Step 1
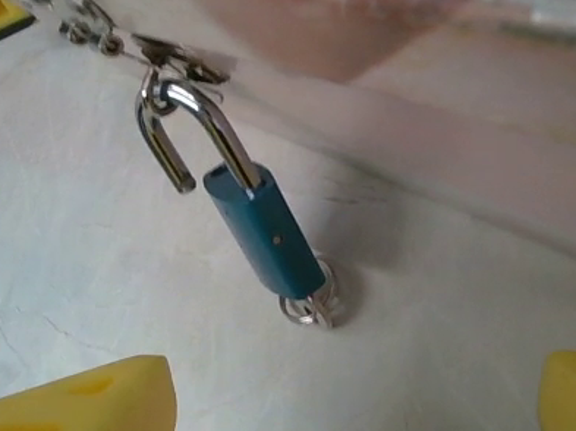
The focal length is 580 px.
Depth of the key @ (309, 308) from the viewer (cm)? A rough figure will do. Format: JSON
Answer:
{"value_cm": 13}
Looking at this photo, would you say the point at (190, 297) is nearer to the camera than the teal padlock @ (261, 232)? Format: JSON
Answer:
{"value": false}
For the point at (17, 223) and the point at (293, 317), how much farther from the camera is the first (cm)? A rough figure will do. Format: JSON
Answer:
{"value_cm": 9}
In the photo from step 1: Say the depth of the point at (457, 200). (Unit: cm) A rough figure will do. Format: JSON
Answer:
{"value_cm": 11}
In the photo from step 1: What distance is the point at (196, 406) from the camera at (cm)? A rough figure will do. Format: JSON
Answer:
{"value_cm": 15}
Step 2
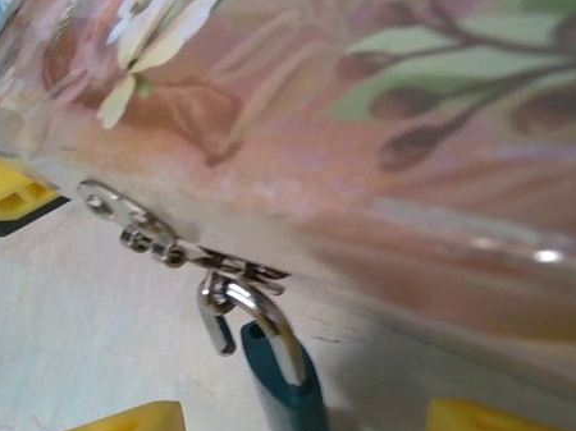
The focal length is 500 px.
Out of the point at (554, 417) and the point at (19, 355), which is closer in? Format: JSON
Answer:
{"value": "point at (554, 417)"}
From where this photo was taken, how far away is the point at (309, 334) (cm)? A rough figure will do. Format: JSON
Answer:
{"value_cm": 14}
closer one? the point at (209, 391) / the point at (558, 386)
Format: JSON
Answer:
{"value": "point at (558, 386)"}
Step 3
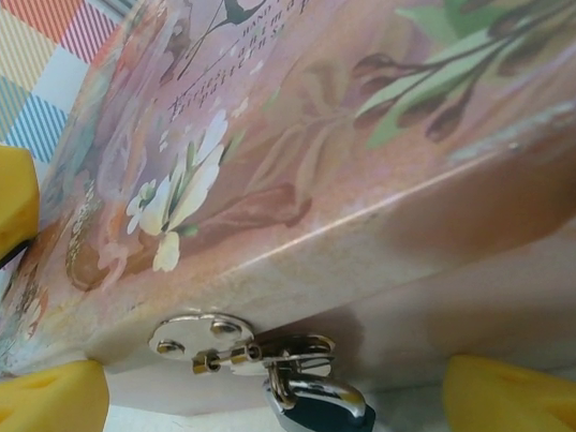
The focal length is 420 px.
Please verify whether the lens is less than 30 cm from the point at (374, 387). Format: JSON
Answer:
{"value": true}
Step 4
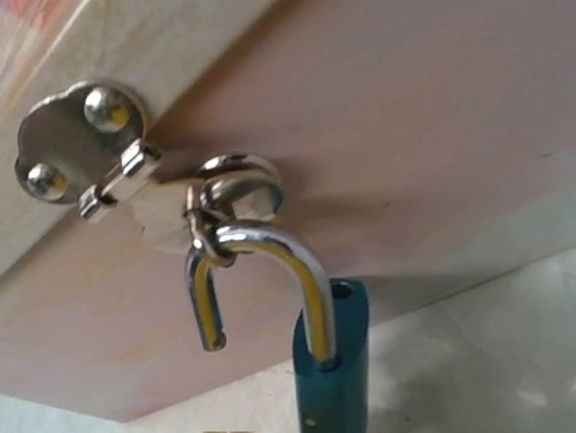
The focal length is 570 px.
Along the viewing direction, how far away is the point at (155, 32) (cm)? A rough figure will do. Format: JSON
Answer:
{"value_cm": 6}
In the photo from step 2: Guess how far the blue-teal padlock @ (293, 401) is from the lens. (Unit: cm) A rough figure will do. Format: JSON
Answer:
{"value_cm": 9}
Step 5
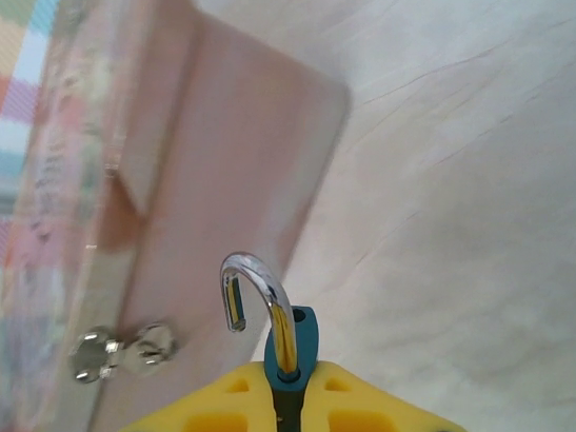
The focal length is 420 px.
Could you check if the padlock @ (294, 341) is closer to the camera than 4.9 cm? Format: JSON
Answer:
{"value": false}
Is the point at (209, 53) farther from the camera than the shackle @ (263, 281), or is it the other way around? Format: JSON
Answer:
{"value": "point at (209, 53)"}
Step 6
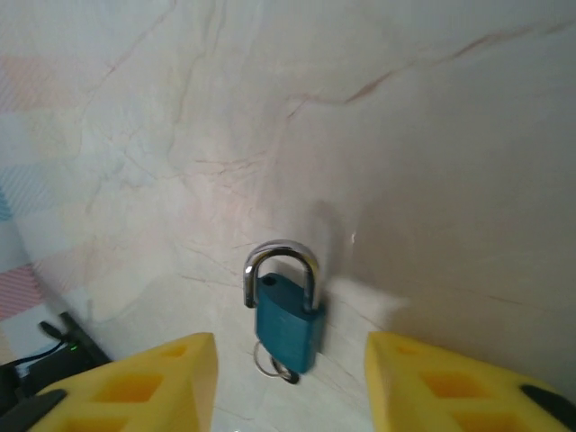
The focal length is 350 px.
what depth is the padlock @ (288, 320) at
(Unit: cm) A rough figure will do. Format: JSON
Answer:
{"value_cm": 11}
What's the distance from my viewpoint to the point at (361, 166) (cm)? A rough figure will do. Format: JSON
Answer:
{"value_cm": 8}
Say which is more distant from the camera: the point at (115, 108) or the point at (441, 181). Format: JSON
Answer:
{"value": "point at (115, 108)"}
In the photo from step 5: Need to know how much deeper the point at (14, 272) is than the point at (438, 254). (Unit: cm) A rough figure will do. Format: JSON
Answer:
{"value_cm": 10}
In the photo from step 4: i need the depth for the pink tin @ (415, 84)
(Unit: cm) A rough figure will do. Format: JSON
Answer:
{"value_cm": 8}
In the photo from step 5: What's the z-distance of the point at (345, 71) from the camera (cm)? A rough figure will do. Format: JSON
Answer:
{"value_cm": 18}
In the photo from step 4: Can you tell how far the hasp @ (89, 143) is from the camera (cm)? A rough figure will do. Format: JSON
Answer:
{"value_cm": 7}
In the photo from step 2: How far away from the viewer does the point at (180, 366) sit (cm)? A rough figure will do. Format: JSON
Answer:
{"value_cm": 17}
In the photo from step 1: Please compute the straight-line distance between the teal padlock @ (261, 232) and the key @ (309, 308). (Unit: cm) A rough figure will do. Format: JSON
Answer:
{"value_cm": 3}
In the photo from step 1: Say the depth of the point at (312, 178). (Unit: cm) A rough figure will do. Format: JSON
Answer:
{"value_cm": 15}
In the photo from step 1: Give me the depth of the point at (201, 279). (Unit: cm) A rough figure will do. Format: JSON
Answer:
{"value_cm": 16}
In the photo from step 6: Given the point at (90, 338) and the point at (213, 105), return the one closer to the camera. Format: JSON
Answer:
{"value": "point at (213, 105)"}
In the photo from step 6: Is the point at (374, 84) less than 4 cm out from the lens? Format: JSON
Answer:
{"value": false}
